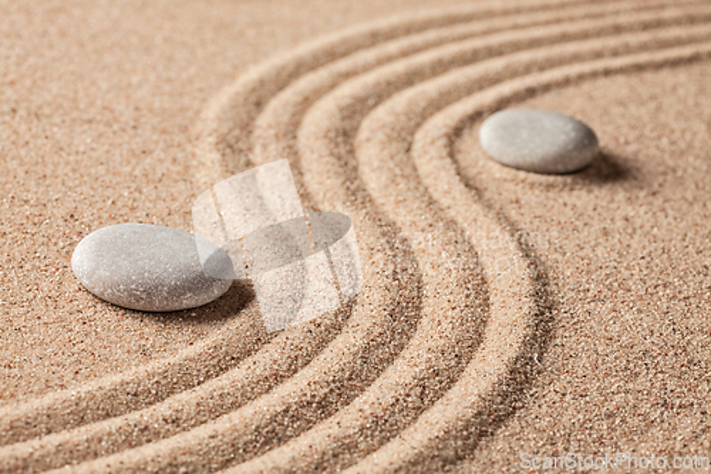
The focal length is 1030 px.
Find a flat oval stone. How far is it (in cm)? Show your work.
Location: (150, 268)
Endpoints: (71, 258), (231, 279)
Size in the image = sqrt((231 - 71)^2 + (279 - 258)^2) = 161 px
Real size ≈ 4.4 cm
Depth = focal length * real size / size in the image = 1030 * 4.4 / 161 = 28.1 cm
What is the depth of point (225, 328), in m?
0.28
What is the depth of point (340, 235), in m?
0.31
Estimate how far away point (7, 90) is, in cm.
34.6
